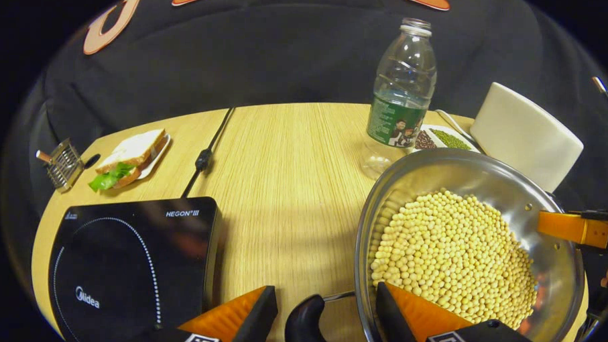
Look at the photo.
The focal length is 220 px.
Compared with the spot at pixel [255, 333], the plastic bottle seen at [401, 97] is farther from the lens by 11.0 cm.
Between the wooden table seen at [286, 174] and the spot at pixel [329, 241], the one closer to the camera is the spot at pixel [329, 241].
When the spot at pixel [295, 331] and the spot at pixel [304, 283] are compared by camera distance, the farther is the spot at pixel [304, 283].
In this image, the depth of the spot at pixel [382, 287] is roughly 11.7 cm.
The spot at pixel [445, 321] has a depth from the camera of 6.2 cm.
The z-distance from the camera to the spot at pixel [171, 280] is 11.9 cm.
